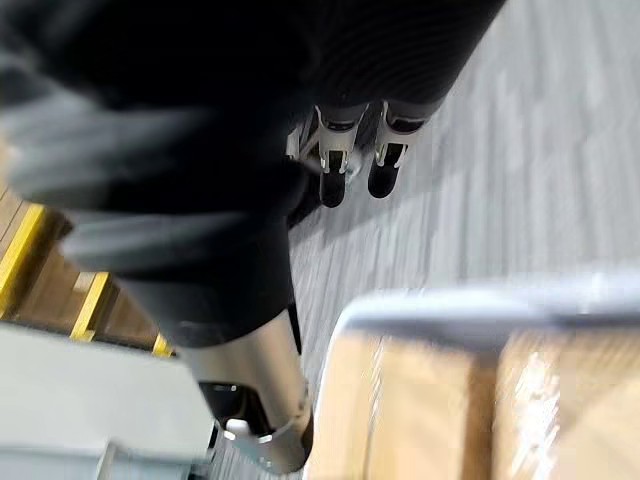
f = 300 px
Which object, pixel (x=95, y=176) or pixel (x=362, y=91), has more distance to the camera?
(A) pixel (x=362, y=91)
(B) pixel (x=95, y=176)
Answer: (A) pixel (x=362, y=91)
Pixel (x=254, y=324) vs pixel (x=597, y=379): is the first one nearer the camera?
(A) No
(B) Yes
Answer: (B) Yes
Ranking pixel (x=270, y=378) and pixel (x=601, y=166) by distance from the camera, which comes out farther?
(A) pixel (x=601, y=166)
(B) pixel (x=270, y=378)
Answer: (A) pixel (x=601, y=166)
